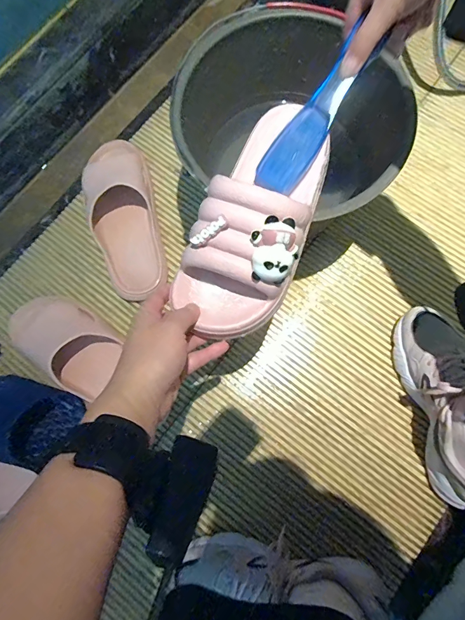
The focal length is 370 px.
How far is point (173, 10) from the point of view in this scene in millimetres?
628

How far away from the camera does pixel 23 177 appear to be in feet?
1.93

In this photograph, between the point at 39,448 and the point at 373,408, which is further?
the point at 373,408

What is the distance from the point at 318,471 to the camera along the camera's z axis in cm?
48.1

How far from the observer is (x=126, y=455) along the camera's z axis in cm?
21.5

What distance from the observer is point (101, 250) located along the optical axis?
562mm

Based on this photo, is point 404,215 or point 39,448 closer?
point 39,448

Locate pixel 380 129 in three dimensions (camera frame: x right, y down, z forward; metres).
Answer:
(0.196, -0.238, 0.483)

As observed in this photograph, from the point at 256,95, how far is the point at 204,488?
0.51m

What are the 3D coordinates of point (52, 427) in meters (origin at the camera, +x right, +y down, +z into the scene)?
(-0.233, 0.152, 0.473)

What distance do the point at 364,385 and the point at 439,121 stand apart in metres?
0.44

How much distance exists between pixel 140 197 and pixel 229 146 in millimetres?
157

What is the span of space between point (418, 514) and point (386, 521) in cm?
4.2

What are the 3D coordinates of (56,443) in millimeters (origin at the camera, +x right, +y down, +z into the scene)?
(-224, 170, 465)

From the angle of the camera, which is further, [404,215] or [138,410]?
[404,215]

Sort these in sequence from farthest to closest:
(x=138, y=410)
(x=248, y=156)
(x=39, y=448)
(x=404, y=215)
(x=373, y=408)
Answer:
1. (x=404, y=215)
2. (x=373, y=408)
3. (x=39, y=448)
4. (x=248, y=156)
5. (x=138, y=410)

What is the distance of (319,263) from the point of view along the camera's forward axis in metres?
0.55

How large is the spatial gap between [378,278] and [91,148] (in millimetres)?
500

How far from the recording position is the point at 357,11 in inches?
12.80

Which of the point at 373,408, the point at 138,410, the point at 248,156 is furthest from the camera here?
the point at 373,408

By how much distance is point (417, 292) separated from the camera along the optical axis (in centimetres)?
53.0

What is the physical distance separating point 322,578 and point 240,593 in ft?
0.29

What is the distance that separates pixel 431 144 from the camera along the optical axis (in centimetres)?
57.8
